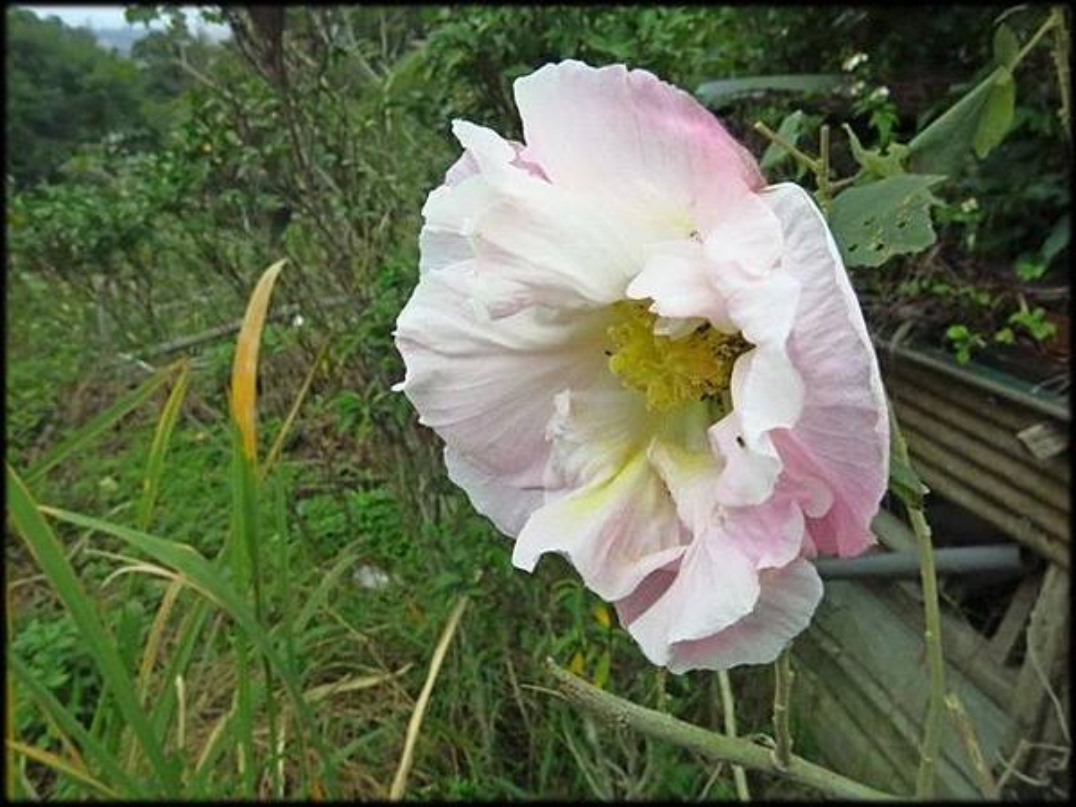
> Let me check the distance from the ruffled petal @ (x=831, y=382) to the green stem @ (x=929, y=630). Answer in mm. No need to be exact. Answer in a sentence.
The distance separating the ruffled petal @ (x=831, y=382) and the green stem @ (x=929, y=630) is roughly 86 millimeters.
> What length does the ruffled petal @ (x=831, y=382) have (mm)? No need to be exact. Answer in a sentence.
The overall length of the ruffled petal @ (x=831, y=382) works out to 87 millimeters.
> For the yellow-green grass blade @ (x=207, y=590) and the green stem @ (x=929, y=630), which is farther from the camera? Answer in a sentence.
Between the green stem @ (x=929, y=630) and the yellow-green grass blade @ (x=207, y=590), the one that lies farther from the camera is the yellow-green grass blade.
